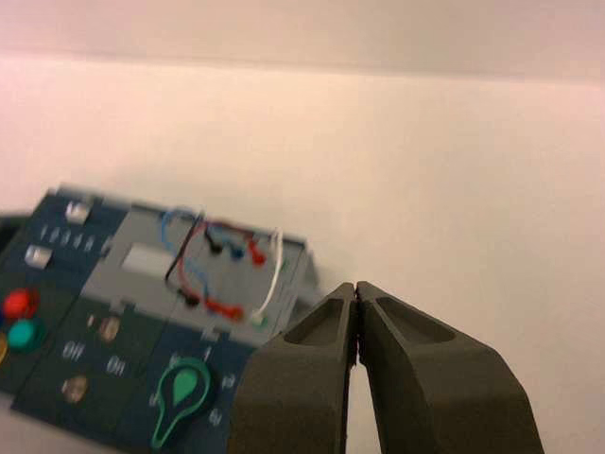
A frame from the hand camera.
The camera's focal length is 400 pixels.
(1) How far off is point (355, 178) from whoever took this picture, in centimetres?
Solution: 52.4 centimetres
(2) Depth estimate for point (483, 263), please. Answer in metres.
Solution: 0.445 metres
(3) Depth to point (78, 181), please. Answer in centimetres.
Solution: 58.9 centimetres
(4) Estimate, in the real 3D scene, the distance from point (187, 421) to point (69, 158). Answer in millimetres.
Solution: 455 millimetres
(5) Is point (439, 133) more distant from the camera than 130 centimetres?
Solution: No
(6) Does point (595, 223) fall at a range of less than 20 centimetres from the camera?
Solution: No
